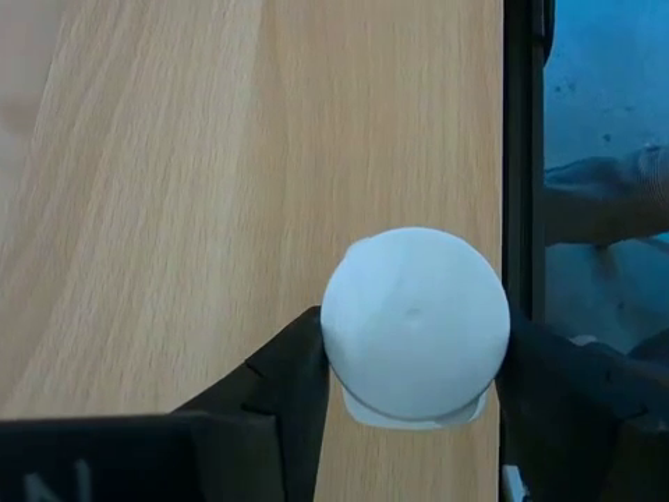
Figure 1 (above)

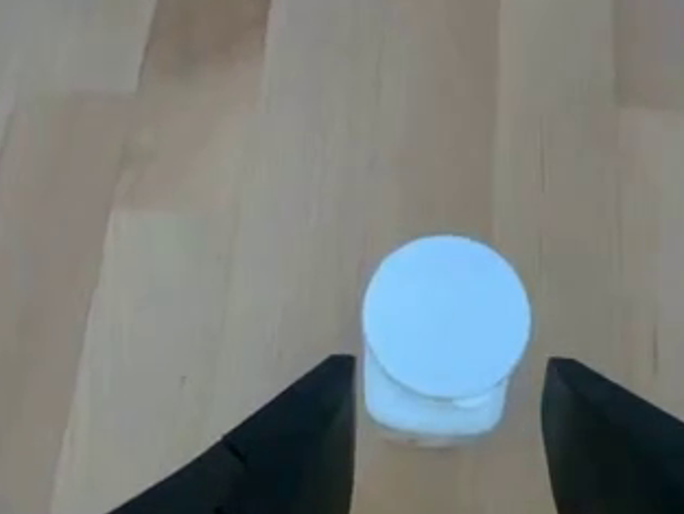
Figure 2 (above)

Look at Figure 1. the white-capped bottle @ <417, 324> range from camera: 3.6 in
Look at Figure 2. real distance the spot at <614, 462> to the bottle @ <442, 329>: 3.4 in
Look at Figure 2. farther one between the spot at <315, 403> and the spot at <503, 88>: The spot at <503, 88>
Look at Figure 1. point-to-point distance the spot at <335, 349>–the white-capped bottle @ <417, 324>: 0.7 in
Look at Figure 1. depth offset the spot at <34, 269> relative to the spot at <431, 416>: 3.9 in
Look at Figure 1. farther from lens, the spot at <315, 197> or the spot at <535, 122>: The spot at <535, 122>
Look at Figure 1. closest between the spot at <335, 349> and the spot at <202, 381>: The spot at <335, 349>
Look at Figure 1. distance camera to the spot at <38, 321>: 7.1 in
